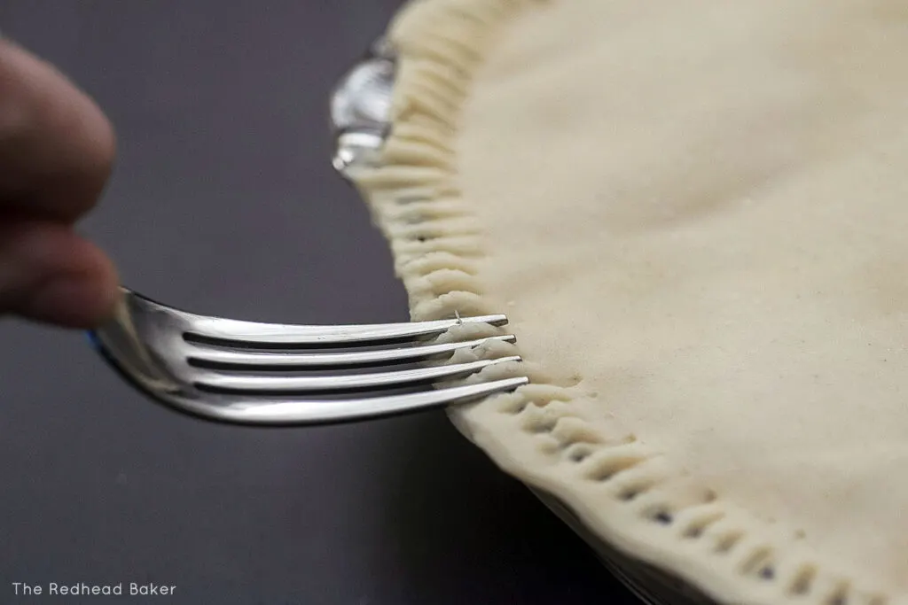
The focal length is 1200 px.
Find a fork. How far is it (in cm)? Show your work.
Pixel: (281, 368)
Edge pixels: (92, 342), (525, 378)
Span in the image = √((525 - 92)² + (378 - 342)²) = 434 px
Real span ≈ 6.3 cm
Depth = focal length × real span / span in the image = 1200 × 6.3 / 434 = 17.4 cm
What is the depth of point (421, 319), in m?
0.190
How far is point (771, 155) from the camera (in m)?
0.207
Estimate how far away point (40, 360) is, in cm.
23.0
